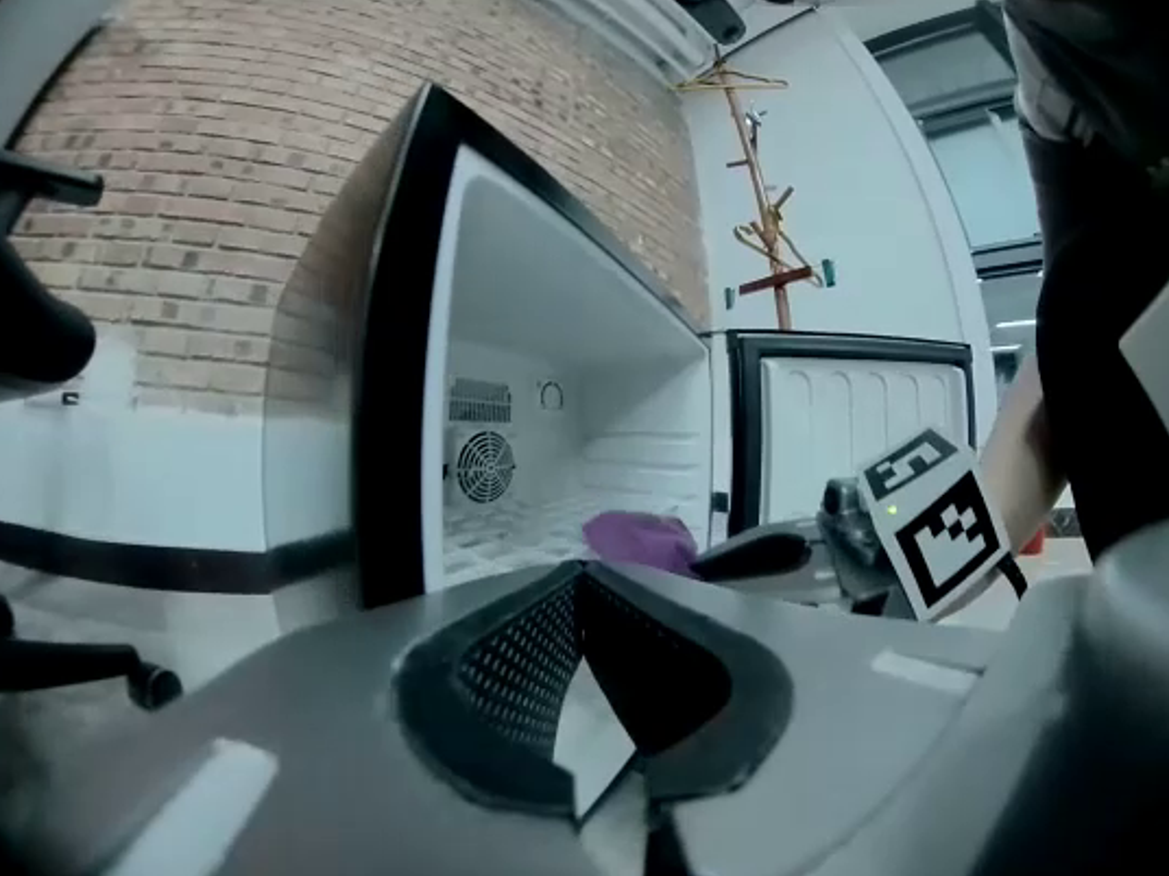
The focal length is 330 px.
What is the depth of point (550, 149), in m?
0.976
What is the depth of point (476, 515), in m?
0.348
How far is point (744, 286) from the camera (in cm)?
76.6
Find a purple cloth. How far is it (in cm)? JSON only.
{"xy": [657, 543], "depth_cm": 21.9}
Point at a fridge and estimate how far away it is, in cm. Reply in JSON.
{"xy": [483, 380], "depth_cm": 37.4}
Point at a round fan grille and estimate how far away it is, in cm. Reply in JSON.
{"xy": [487, 458], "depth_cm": 35.8}
